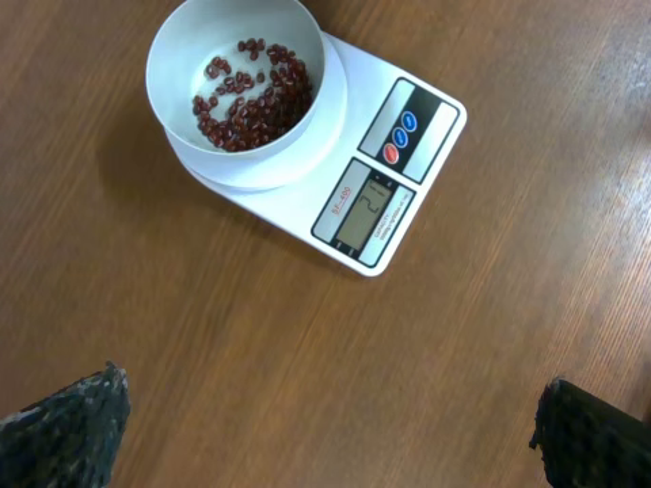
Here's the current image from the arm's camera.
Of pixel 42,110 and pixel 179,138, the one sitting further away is pixel 42,110.
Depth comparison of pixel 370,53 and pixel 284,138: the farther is pixel 370,53.
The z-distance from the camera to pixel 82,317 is 37cm.
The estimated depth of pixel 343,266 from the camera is 35cm.
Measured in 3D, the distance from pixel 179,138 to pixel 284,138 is 7cm.
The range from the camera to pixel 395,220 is 33cm.
